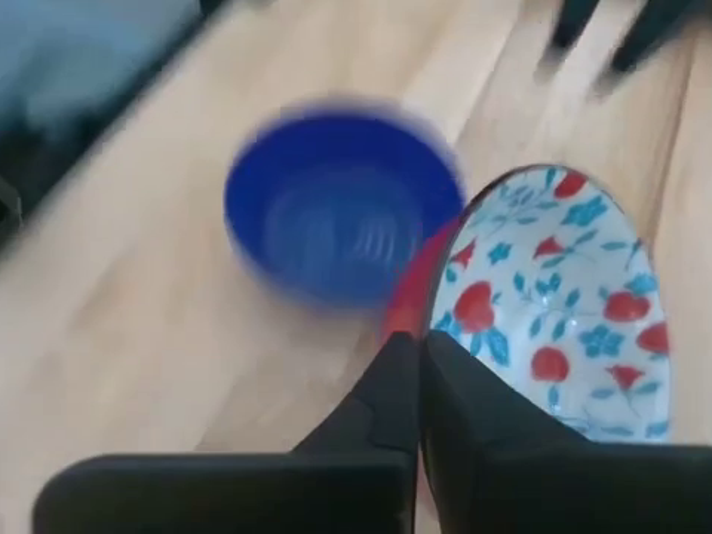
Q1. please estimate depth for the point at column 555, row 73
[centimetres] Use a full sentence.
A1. In camera coordinates, the point at column 555, row 73 has a depth of 34 cm.

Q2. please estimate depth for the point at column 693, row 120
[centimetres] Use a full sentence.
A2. In camera coordinates, the point at column 693, row 120 has a depth of 33 cm.

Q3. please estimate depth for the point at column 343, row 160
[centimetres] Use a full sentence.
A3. In camera coordinates, the point at column 343, row 160 has a depth of 28 cm.

